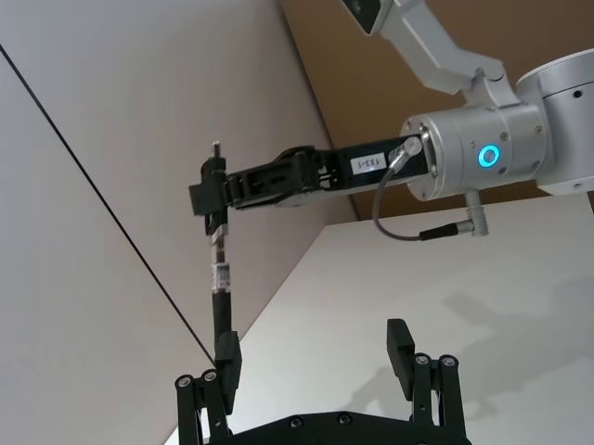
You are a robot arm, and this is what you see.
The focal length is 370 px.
Q: From where the camera sits, does the pen at (221, 297) lie nearer than point (98, 69)?
A: yep
Q: How far does point (71, 196) lie from the point of view of this shot (metres)? Digits only.
A: 0.420
Q: How distant is point (298, 221) from the pen at (221, 297) (metres)? Digits only.
A: 0.559
Q: Checking: how far is point (566, 349) from my camera right now (metres)? Digits only.
A: 0.395
Q: Report the depth value at point (298, 221). (Unit: metres) Digits only.
A: 0.771
